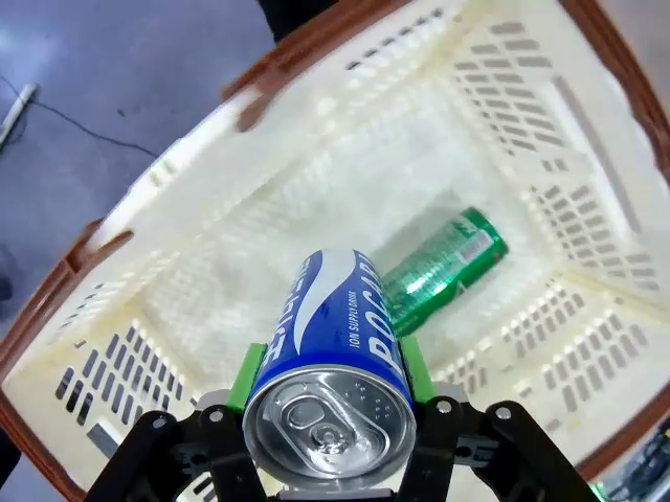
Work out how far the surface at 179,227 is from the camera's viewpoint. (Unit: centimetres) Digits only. 22.4
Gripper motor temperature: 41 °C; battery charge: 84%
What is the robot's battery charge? 84%
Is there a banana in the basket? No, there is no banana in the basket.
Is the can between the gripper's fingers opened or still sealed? Still sealed
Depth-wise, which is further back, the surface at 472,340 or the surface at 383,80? surface at 472,340
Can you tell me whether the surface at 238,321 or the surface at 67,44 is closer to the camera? surface at 238,321
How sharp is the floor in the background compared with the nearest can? Blurrier than the can
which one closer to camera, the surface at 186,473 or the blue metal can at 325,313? surface at 186,473
